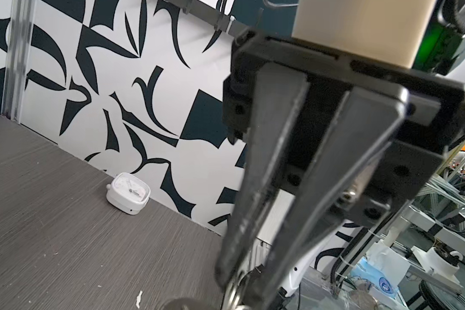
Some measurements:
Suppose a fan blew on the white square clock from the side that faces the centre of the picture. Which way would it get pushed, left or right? left
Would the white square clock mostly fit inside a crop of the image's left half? yes
